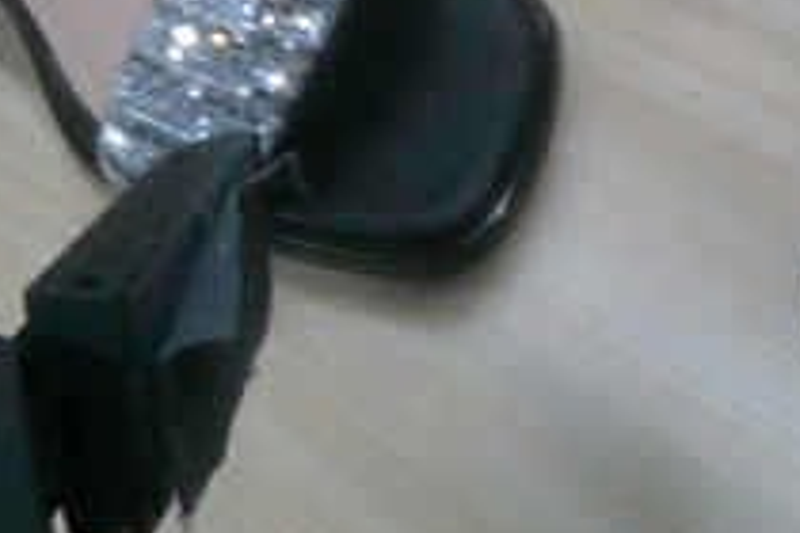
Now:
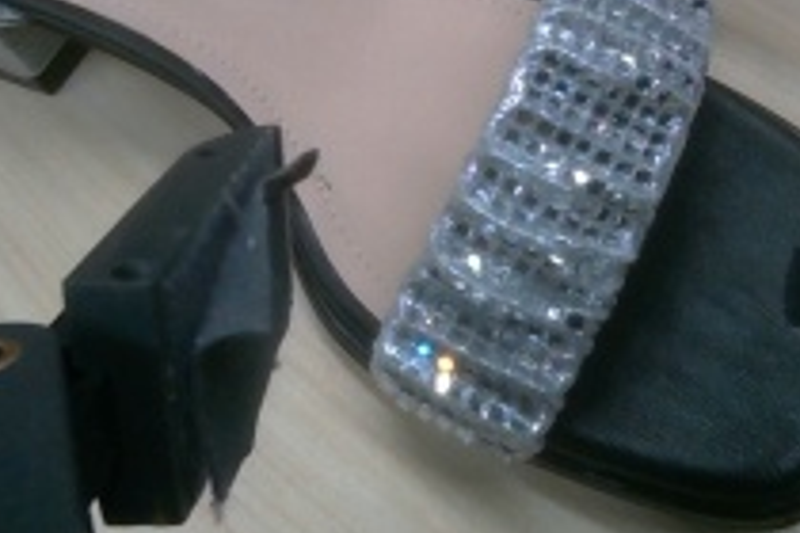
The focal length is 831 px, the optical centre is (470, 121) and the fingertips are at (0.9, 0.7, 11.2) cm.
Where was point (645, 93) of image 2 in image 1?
out of view
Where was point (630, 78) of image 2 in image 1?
out of view
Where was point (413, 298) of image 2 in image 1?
[126, 89]
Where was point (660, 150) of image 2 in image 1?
out of view
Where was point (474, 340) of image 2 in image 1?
[179, 118]
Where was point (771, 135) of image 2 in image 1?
out of view
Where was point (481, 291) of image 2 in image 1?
[180, 73]
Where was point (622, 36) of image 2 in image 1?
out of view
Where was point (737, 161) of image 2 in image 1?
out of view
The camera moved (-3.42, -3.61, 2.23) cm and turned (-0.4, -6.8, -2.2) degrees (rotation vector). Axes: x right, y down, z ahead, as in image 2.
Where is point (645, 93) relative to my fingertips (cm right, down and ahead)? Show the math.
Same point in image 1: out of view, so can't triangulate
Estimated depth ~ 12.7 cm
Right of the camera = (x - centre x) * depth / focal length = (645 - 470) * 12.7 / 831 = 2.7 cm
Down from the camera = (y - centre y) * depth / focal length = (93 - 121) * 12.7 / 831 = -0.4 cm
Offset = (right, down, depth) - fingertips = (2.7, -0.4, 12.7) - (0.9, 0.7, 11.2) = (1.8, -1.1, 1.5) cm
Between the fingers? no
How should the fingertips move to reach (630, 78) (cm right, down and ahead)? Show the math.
Same point in image 1: out of view, so can't triangulate
Estimated depth ~ 12.7 cm
Right of the camera = (x - centre x) * depth / focal length = (630 - 470) * 12.7 / 831 = 2.4 cm
Down from the camera = (y - centre y) * depth / focal length = (78 - 121) * 12.7 / 831 = -0.7 cm
Offset = (right, down, depth) - fingertips = (2.4, -0.7, 12.7) - (0.9, 0.7, 11.2) = (1.5, -1.4, 1.5) cm
Between the fingers? no
